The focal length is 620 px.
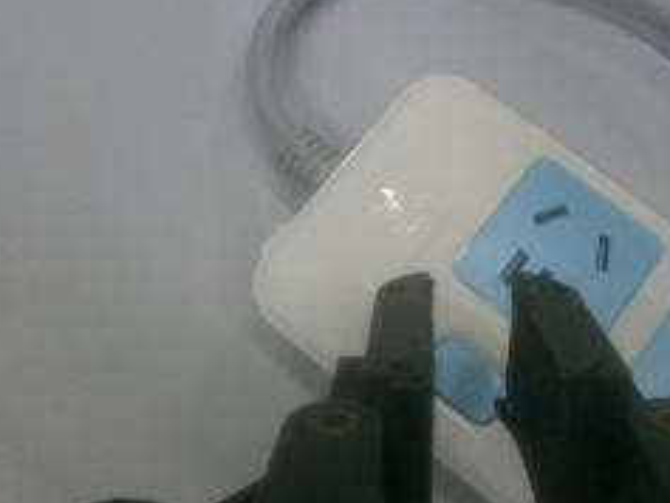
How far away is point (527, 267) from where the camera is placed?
0.412ft

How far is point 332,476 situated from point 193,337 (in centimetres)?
10.2

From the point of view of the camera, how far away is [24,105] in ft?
0.586

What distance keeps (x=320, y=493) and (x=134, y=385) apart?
108 millimetres

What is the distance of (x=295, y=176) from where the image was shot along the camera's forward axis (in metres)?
0.150

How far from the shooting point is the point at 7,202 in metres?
0.172

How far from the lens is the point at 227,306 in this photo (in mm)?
159

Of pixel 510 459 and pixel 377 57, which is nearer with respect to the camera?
pixel 510 459

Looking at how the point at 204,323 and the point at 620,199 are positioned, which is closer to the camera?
the point at 620,199

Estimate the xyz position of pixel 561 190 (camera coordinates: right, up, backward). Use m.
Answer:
(0.049, 0.013, -0.129)

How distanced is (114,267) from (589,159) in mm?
128

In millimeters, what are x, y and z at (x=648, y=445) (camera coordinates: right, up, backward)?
(34, -21, -62)

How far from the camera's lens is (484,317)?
0.124 m

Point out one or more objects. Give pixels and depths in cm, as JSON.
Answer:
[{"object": "small blue switch", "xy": [470, 377], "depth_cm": 12.1}]

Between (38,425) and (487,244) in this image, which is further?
(38,425)

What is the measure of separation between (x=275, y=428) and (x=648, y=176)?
0.118m

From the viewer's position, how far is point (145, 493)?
149mm

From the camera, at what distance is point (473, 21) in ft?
0.569
